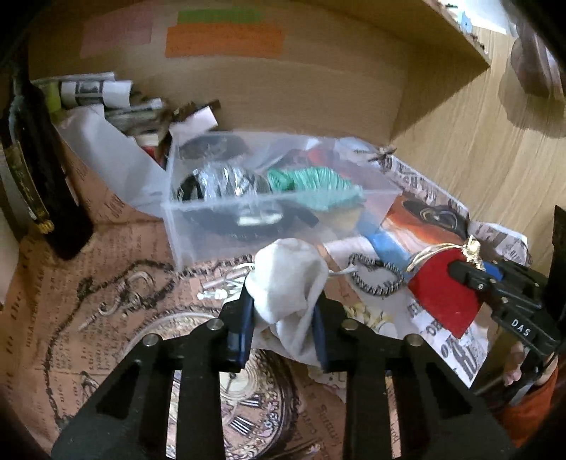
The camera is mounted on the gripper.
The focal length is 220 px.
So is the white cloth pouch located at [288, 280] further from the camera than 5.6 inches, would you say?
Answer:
No
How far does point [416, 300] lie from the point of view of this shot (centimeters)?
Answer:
19.4 centimeters
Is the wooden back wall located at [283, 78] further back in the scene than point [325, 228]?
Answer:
Yes
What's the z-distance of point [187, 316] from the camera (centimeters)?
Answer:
15.7 centimeters
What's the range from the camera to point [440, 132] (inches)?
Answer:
13.3 inches
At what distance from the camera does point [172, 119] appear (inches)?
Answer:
10.8 inches
